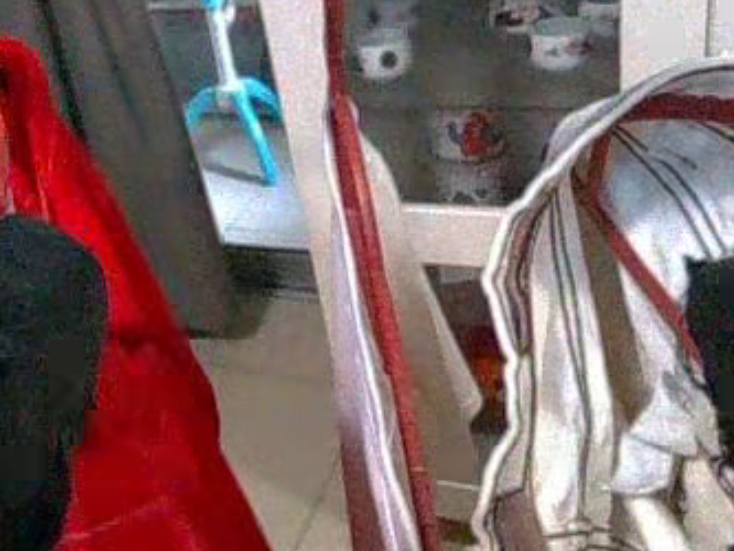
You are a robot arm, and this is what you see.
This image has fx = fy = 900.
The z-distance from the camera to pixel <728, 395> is 9.8 centimeters.
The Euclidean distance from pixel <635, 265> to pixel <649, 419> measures 5.0 centimeters.
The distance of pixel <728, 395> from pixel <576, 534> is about 19.8 centimeters.
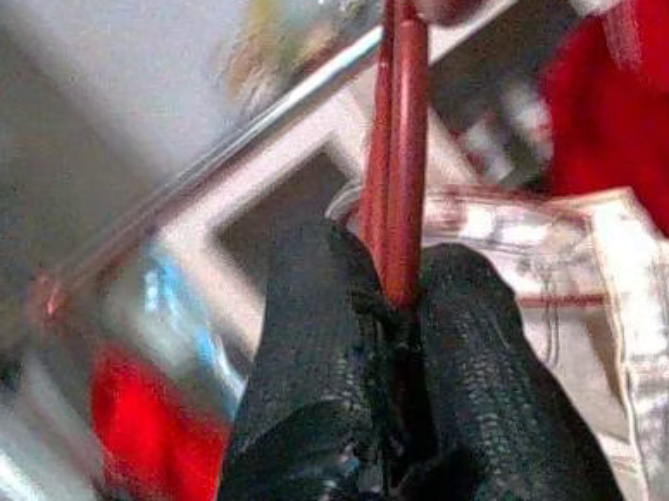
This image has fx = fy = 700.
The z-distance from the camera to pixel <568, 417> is 6.6 centimeters.
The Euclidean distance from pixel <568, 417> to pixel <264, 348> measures 3.0 centimeters.
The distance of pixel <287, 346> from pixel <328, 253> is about 1.5 centimeters.
